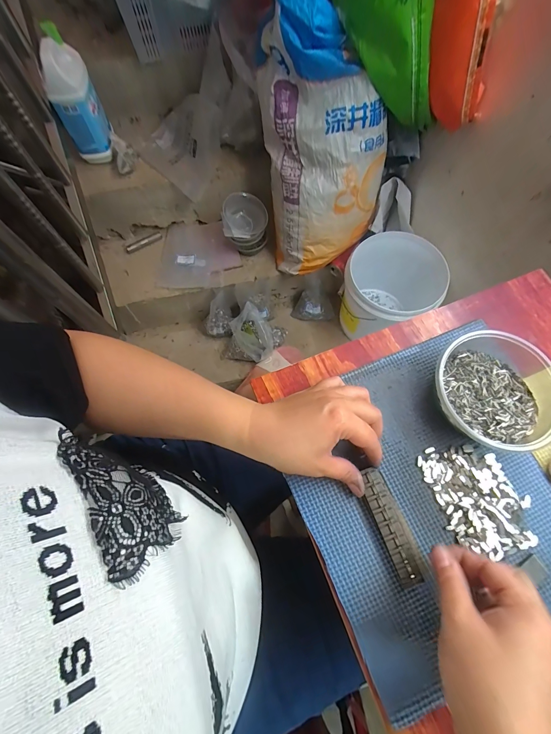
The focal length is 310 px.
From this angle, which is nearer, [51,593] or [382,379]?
[51,593]

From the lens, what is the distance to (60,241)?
2.322 feet

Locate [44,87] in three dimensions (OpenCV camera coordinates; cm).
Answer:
(-58.8, -71.4, 79.1)

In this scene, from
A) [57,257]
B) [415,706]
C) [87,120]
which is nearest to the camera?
[415,706]

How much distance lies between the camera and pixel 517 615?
0.196 meters

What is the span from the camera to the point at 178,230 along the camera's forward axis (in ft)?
3.464

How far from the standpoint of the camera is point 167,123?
40.80 inches

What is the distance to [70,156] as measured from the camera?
957 mm

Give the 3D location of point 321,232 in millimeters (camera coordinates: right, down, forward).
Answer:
(127, -366, 847)

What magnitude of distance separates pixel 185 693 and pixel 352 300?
939 mm

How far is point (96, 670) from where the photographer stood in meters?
0.146

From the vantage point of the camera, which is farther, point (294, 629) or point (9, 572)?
point (294, 629)

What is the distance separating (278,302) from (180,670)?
1.054 metres

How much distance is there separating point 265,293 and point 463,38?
2.267 ft

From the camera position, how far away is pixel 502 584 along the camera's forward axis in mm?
218

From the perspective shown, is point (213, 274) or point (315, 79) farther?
point (213, 274)

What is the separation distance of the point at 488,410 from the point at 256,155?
962 mm

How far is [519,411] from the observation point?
30.2cm

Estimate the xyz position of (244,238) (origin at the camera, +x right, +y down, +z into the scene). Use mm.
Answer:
(-91, -379, 910)

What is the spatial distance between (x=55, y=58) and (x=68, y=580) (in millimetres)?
1100

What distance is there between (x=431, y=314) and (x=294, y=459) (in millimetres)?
253

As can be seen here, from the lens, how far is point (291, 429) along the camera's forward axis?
259 millimetres

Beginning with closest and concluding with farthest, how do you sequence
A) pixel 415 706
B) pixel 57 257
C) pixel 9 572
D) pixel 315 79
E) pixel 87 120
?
pixel 9 572, pixel 415 706, pixel 315 79, pixel 57 257, pixel 87 120
